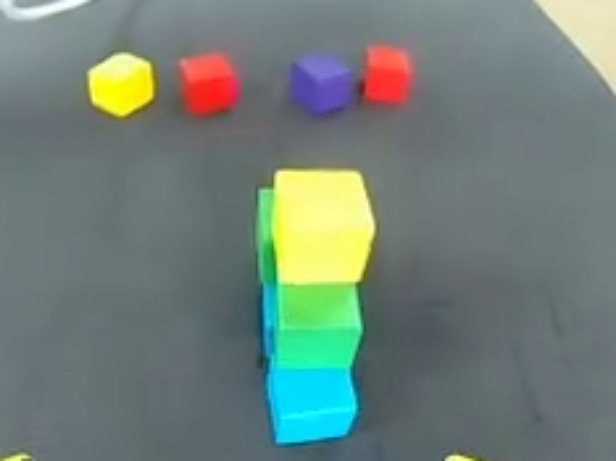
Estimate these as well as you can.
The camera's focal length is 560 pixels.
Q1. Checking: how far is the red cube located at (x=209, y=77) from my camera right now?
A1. about 356 millimeters

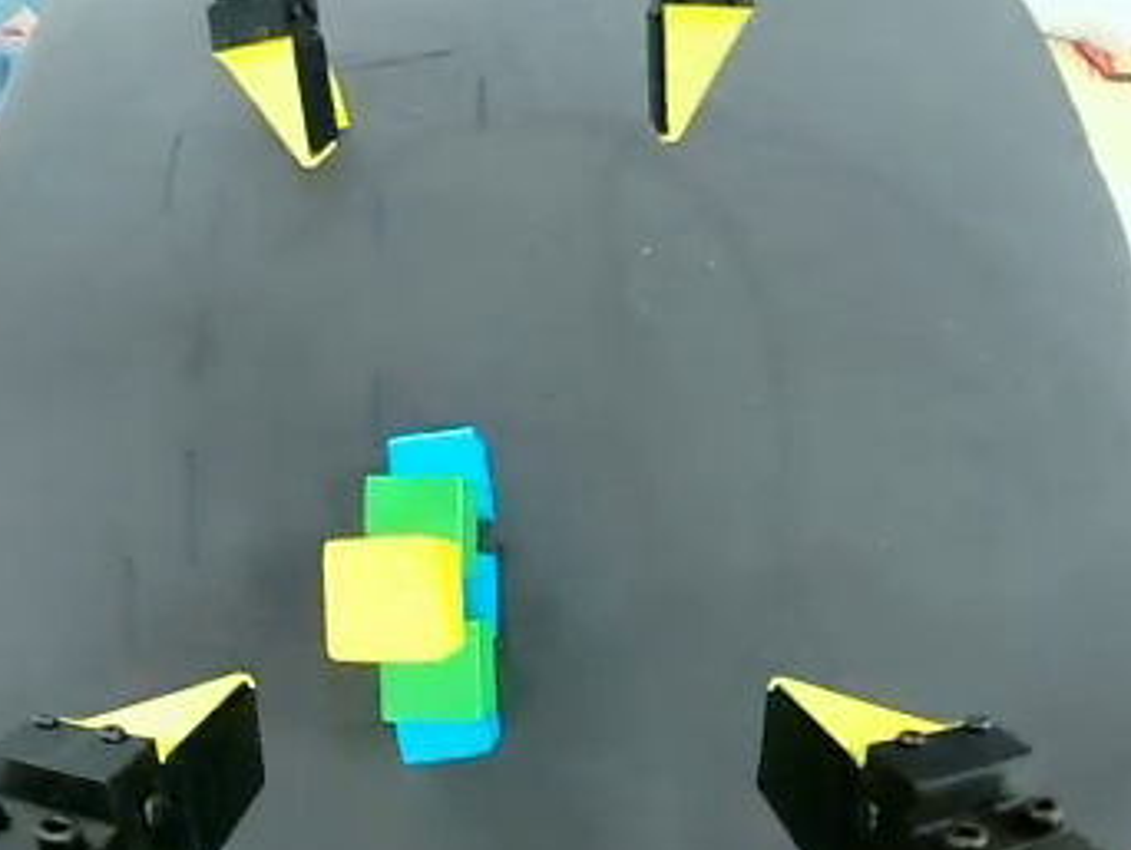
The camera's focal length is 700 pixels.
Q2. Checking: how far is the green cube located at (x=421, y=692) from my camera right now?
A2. about 190 millimeters

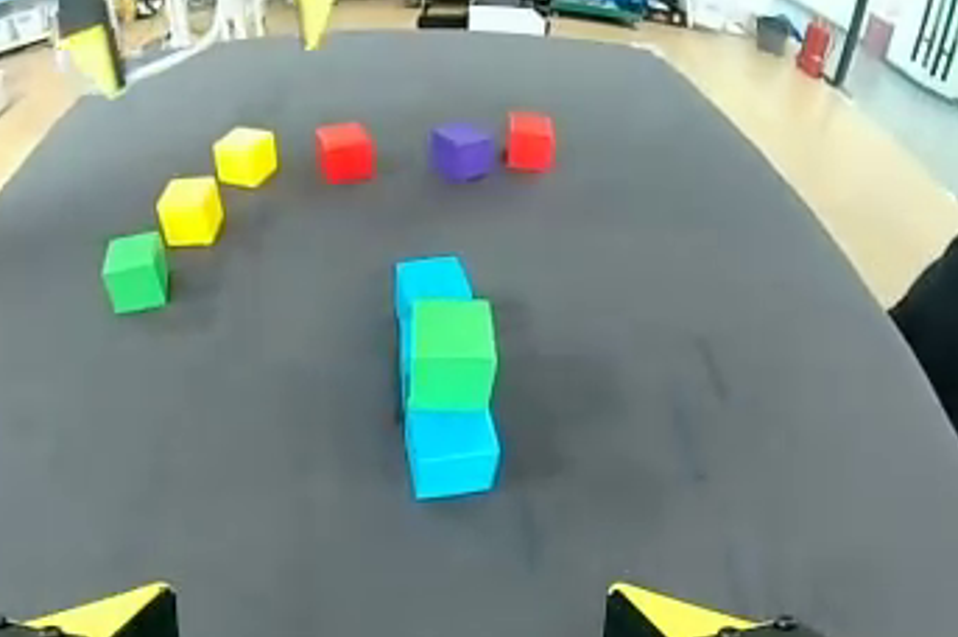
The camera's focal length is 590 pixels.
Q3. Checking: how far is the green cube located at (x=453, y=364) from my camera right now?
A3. about 202 millimeters

